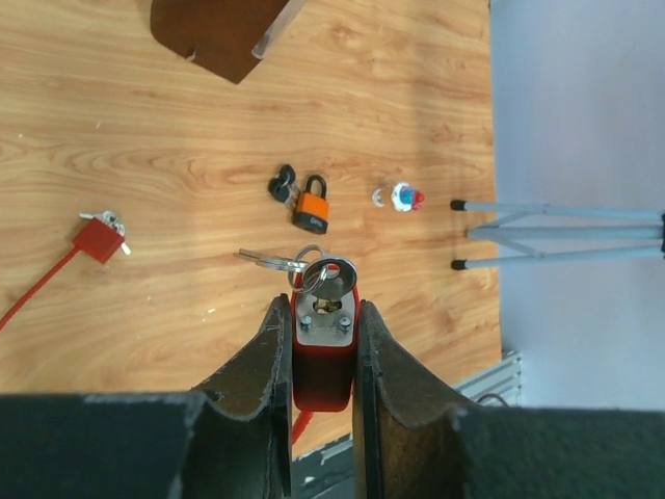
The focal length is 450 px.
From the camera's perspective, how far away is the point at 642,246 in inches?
22.80

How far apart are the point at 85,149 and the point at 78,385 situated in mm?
222

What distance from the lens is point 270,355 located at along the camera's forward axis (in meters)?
0.095

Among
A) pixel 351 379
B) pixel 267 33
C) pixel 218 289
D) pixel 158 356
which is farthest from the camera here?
pixel 218 289

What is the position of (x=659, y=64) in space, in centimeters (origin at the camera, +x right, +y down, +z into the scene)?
(50.4, -28.4, 68.8)

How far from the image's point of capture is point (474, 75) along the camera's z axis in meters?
0.807

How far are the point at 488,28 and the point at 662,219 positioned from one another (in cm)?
48.5

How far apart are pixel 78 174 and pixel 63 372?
18.5cm

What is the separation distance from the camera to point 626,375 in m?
0.767

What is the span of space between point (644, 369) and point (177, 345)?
0.746 metres

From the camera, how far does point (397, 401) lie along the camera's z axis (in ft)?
0.232

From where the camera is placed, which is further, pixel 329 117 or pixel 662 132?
pixel 662 132

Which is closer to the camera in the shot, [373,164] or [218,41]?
[218,41]

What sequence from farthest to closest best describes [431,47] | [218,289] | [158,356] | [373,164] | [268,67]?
[431,47] > [373,164] > [268,67] > [218,289] > [158,356]

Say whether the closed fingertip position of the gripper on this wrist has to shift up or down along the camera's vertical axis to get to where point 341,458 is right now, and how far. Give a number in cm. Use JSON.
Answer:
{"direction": "down", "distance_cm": 27.4}

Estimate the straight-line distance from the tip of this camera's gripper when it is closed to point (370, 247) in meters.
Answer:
0.507

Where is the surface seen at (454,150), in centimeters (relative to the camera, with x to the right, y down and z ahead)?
(20.9, -17.0, 77.3)

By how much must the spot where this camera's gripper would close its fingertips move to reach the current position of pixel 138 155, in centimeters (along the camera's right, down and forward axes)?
(-19.3, -11.3, 30.0)

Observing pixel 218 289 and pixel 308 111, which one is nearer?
pixel 218 289

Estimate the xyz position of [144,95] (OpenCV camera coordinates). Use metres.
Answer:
(-0.189, -0.156, 0.452)

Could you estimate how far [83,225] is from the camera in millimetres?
419

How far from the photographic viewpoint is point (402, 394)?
2.95 inches

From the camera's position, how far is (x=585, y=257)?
2.078 feet

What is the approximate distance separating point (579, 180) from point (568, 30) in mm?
261

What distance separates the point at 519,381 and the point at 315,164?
65.2 centimetres

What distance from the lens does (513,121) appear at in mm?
875

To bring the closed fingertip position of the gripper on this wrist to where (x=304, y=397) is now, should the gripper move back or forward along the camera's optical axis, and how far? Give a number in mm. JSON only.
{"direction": "back", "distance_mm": 29}
